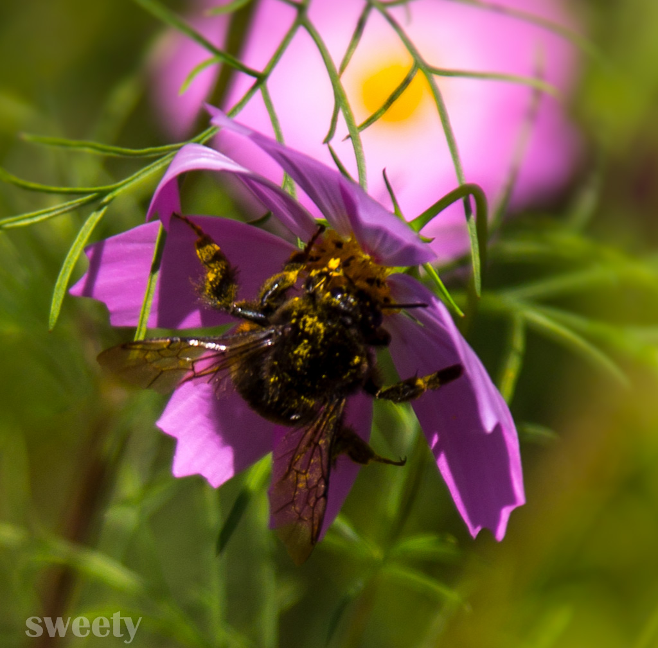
How long is it, the curled petal located at (x=459, y=413)? End to end, the curled petal located at (x=459, y=413) spans about 0.028 m.
Looking at the green leaf located at (x=339, y=98), how wide is it? From the image, the width of the green leaf located at (x=339, y=98) is estimated at 0.001 m.
distance from the green leaf located at (x=339, y=98) to the flower disc florets located at (x=349, y=266)? A string stretched from the green leaf located at (x=339, y=98) to the flower disc florets located at (x=349, y=266) would measure 0.018 m.
